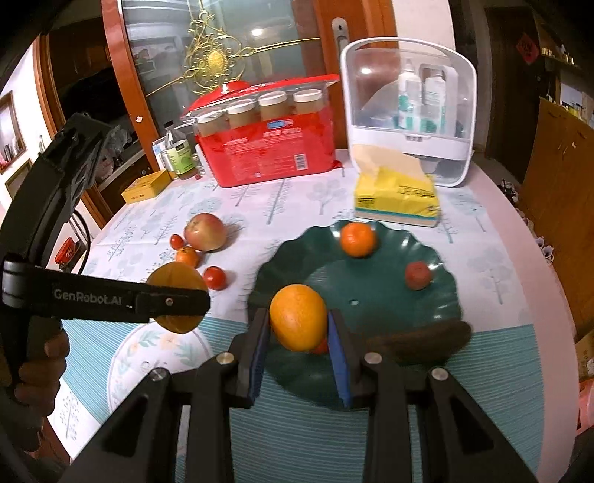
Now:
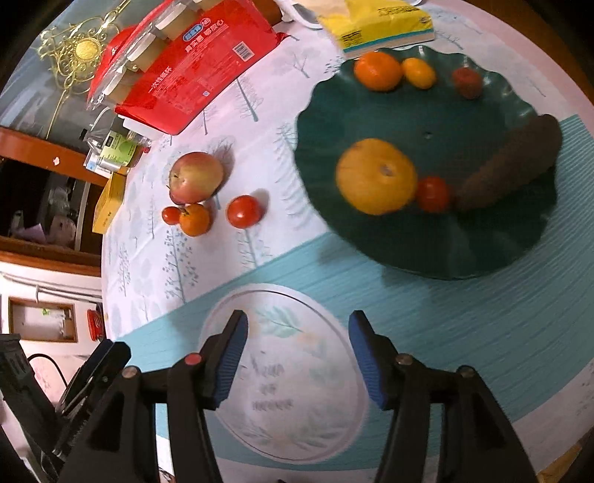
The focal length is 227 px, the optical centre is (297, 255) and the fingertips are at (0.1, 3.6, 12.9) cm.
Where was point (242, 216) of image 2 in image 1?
[211, 279]
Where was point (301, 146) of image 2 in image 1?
[270, 263]
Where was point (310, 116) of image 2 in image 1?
[291, 247]
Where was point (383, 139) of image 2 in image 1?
[318, 291]
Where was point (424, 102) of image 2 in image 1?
[373, 277]
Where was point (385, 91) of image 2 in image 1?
[352, 257]
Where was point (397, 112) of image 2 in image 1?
[348, 275]
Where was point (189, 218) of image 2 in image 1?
[183, 255]
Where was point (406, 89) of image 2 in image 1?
[369, 261]
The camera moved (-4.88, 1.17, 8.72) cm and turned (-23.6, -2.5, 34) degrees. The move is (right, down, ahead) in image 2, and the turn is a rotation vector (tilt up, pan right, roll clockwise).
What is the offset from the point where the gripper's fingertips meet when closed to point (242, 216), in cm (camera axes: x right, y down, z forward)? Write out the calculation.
Match in image 1: (211, 279)
Lens distortion: too large to triangulate
Depth ≈ 20.9 cm
Right of the camera ≈ -5.3 cm
Down from the camera ≈ -3.7 cm
From the fingertips = (right, down, depth) - fingertips = (-5.3, -3.7, 20.9) - (0.1, 3.6, 12.9) = (-5.4, -7.3, 8.0) cm
Between the fingers? no
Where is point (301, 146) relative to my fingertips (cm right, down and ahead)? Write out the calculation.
Match in image 1: (270, 263)
Lens distortion: small
Corrected for the turn = (270, 263) rotated by (23.6, 2.5, -34) degrees = (260, 183)
Shift in x = 260 - 301 = -41 px
Pixels from centre = 260 - 297 = -37 px
Depth = (focal length × move right - pixels from centre × move ahead) / shift = (227 × (-4.88) - (-37) × 8.72) / (-41) = (-1107.76 - (-322.64)) / (-41) = -785.12 / (-41) = 19.1 cm
Right of the camera ≈ 0.3 cm
Down from the camera ≈ -9.9 cm
From the fingertips = (right, down, depth) - fingertips = (0.3, -9.9, 19.1) - (0.1, 3.6, 12.9) = (0.2, -13.5, 6.2) cm
Between the fingers? no
